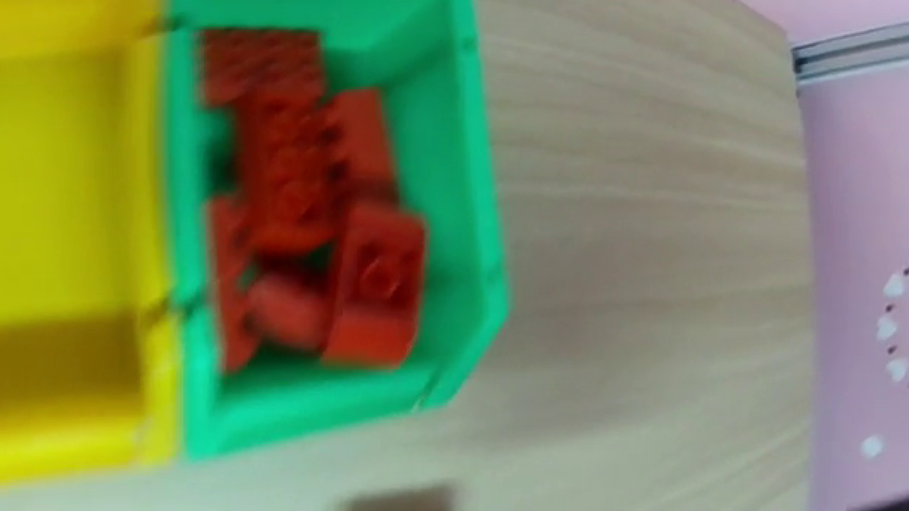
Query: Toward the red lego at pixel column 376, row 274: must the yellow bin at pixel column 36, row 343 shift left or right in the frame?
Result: Right.
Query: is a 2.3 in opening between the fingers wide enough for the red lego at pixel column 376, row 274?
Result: Yes.
